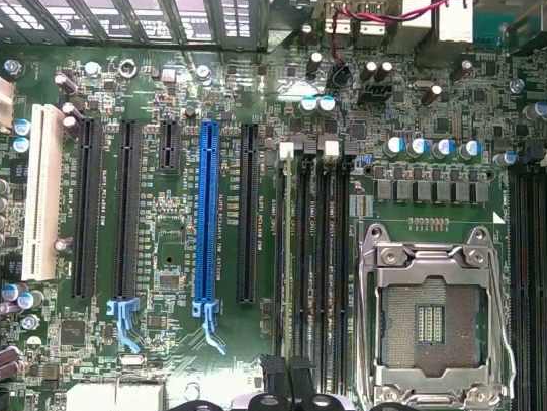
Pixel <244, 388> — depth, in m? 0.200 metres
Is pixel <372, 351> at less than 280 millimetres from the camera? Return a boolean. True
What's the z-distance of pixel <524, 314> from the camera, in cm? 20.9 centimetres
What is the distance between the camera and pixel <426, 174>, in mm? 216 millimetres
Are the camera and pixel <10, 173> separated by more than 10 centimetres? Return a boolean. True
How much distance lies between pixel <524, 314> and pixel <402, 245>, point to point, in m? 0.075 metres
